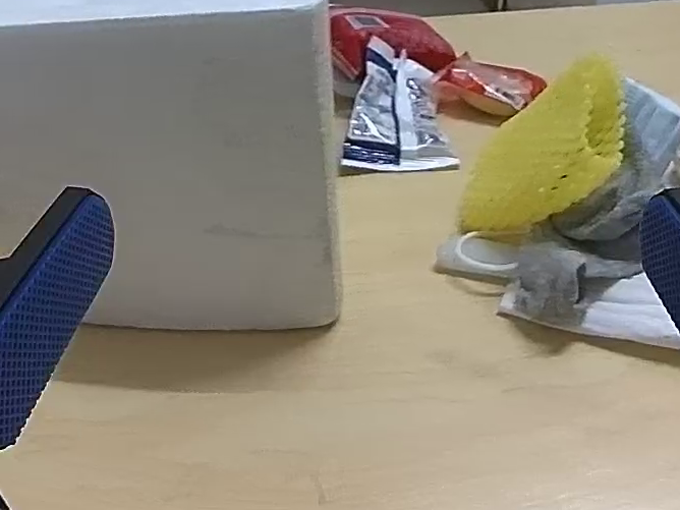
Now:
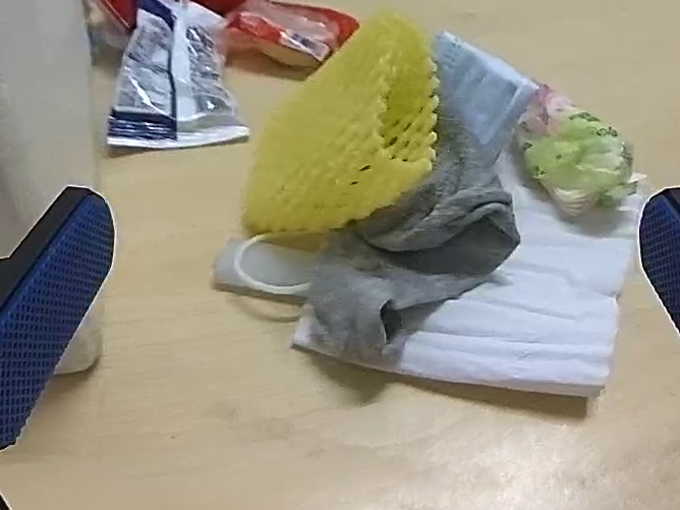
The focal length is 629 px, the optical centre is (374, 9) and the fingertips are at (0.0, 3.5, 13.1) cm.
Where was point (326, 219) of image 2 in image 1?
[530, 215]
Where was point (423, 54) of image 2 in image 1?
[616, 86]
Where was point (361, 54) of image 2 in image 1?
[569, 85]
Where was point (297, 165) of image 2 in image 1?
[510, 174]
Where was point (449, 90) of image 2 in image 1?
[629, 118]
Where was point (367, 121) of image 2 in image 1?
[576, 130]
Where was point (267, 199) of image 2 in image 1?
[481, 204]
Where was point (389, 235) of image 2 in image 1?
[579, 228]
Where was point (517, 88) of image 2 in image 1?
out of view
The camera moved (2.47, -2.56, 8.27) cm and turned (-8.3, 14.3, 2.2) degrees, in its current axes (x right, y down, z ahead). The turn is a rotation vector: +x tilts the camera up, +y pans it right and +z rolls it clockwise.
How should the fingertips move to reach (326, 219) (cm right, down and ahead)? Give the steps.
In image 1: (530, 215)
Lens distortion: large, but it has little effect on this depth
Without the rotation = (530, 215) rotated by (8.3, -14.3, -2.2) degrees = (373, 110)
Disparity in y = 110 - 219 = -109 px
Pixels from centre = 110 - 9 = 101 px
Depth = (focal length * move down - pixels from centre * move ahead) / disparity = (629 * (-2.56) - 101 * 8.27) / (-109) = (-1610.24 - 835.27) / (-109) = -2445.51 / (-109) = 22.4 cm
Right of the camera ≈ -1.8 cm
Down from the camera ≈ 7.8 cm
Offset = (right, down, depth) - fingertips = (-1.8, 7.8, 22.4) - (0.0, 3.5, 13.1) = (-1.8, 4.3, 9.3) cm
Between the fingers? no
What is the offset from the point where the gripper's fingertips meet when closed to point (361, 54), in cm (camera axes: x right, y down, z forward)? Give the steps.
In image 1: (569, 85)
Lens distortion: small
Without the rotation = (569, 85) rotated by (8.3, -14.3, -2.2) degrees = (406, -12)
Disparity in y = -12 - 54 = -66 px
Pixels from centre = -12 - 9 = -21 px
Depth = (focal length * move down - pixels from centre * move ahead) / disparity = (629 * (-2.56) - (-21) * 8.27) / (-66) = (-1610.24 - (-173.67)) / (-66) = -1436.57 / (-66) = 21.8 cm
Right of the camera = (x - centre x) * depth / focal length = (361 - 374) * 21.8 / 629 = -0.5 cm
Down from the camera = (y - centre y) * depth / focal length = (54 - 9) * 21.8 / 629 = 1.6 cm
Offset = (right, down, depth) - fingertips = (-0.5, 1.6, 21.8) - (0.0, 3.5, 13.1) = (-0.5, -1.9, 8.7) cm
Between the fingers? no
